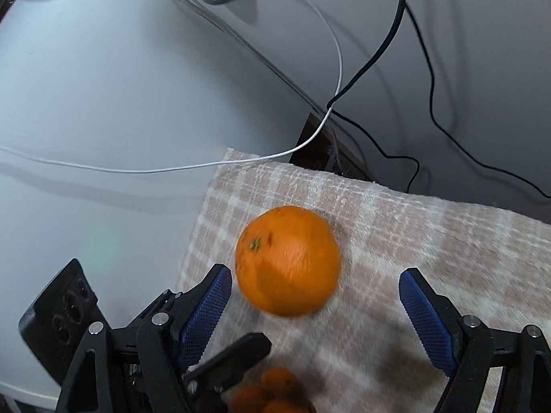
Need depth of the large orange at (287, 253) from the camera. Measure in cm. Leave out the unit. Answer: 13
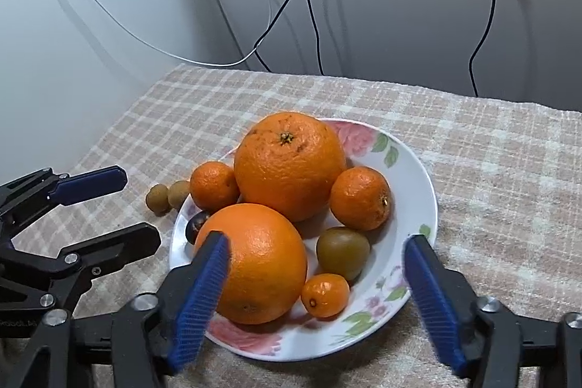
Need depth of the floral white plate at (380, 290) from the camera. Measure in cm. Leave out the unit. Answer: 16
